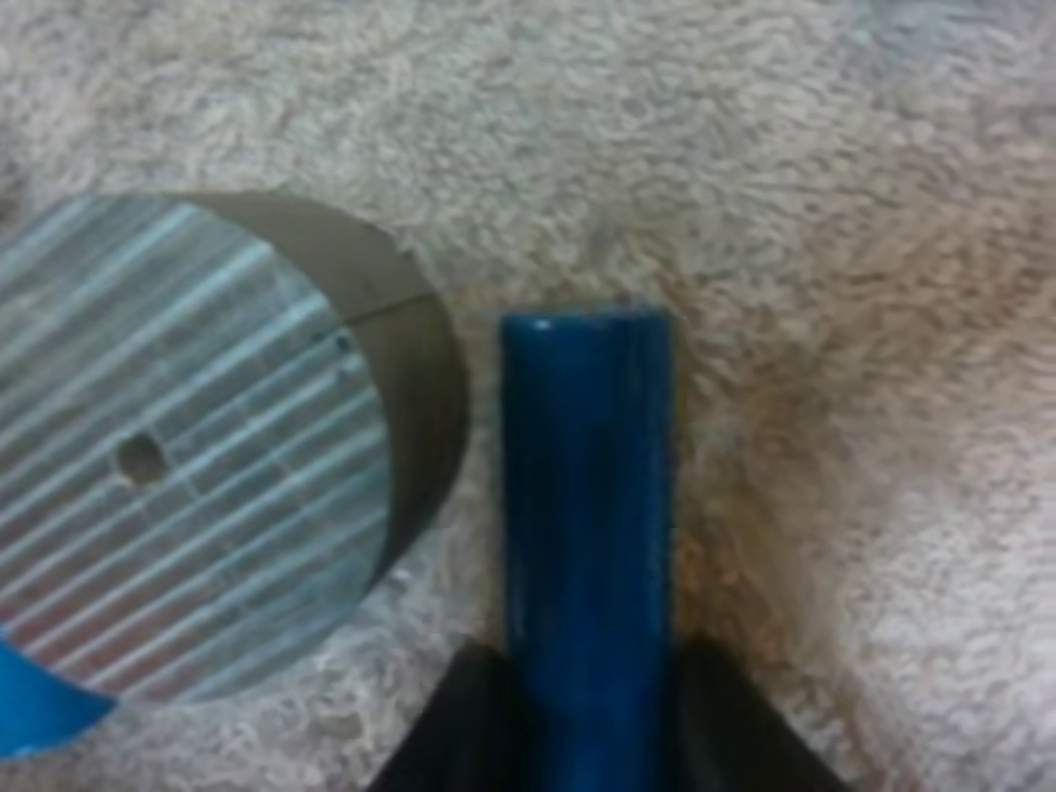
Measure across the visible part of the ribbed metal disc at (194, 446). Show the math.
Actual size ≈ 4.7 cm
Opposite edges: (194, 207), (194, 698)
Size in pixels = 698 − 207 = 491 px
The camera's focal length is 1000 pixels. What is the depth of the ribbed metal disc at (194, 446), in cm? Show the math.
Depth = focal length × actual size ÷ size in pixels = 1000 × 4.7 ÷ 491 = 9.6 cm
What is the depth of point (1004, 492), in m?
0.110
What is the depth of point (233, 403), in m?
0.091
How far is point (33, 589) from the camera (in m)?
0.099
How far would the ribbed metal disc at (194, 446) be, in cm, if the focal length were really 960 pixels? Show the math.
Depth = focal length × actual size ÷ size in pixels = 960 × 4.7 ÷ 491 = 9.2 cm
